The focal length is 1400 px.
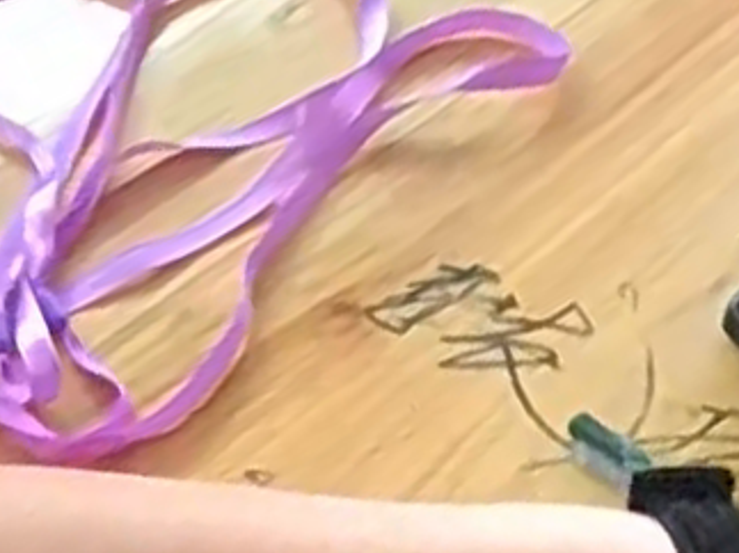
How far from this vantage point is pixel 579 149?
1.587 feet

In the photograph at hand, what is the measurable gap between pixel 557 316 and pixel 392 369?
5.4 centimetres

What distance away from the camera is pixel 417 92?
0.495m

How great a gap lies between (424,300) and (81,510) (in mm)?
173

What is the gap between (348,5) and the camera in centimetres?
54.5

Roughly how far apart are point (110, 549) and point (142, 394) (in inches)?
4.83

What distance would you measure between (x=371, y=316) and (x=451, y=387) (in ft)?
0.118

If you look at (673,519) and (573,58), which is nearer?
(673,519)

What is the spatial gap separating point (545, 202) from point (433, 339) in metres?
0.073

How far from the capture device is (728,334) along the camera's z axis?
1.382ft

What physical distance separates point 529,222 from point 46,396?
0.544ft

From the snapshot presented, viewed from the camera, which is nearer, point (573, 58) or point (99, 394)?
point (99, 394)

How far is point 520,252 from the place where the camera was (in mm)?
450

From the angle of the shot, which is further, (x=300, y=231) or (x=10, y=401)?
(x=300, y=231)

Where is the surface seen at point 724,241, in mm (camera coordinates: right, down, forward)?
(110, -10, 454)

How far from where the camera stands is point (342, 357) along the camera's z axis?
1.367 ft

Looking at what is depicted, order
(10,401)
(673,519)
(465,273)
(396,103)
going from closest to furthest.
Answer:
(673,519), (10,401), (465,273), (396,103)

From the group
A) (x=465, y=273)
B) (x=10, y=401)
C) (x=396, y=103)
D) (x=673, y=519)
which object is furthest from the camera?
(x=396, y=103)

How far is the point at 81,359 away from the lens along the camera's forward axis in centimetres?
40.9

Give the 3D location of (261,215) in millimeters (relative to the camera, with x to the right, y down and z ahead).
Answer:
(-35, -19, 453)

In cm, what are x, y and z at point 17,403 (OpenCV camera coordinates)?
(-9.9, 3.5, 38.5)

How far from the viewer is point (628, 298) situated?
0.437 meters

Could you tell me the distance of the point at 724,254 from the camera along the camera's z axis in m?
0.450
